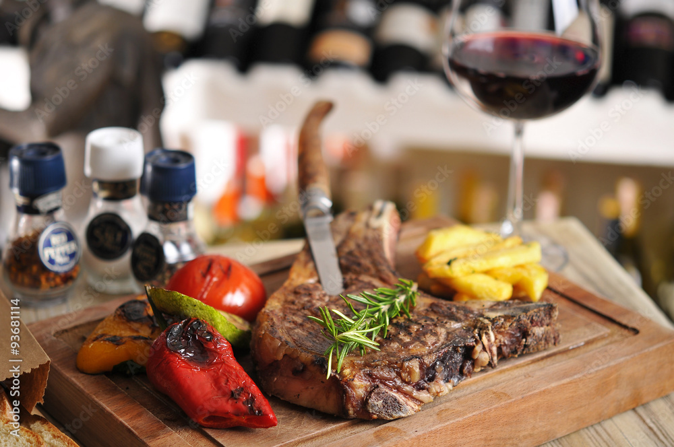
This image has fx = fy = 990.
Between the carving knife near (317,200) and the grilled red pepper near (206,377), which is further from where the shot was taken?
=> carving knife
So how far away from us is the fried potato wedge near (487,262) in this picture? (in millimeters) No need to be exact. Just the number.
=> 802
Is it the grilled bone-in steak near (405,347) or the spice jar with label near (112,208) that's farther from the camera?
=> spice jar with label
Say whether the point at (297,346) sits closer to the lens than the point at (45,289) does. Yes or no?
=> Yes.
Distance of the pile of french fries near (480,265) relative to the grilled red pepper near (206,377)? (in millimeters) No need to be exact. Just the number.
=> 250
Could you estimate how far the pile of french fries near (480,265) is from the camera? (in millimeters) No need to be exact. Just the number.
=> 801
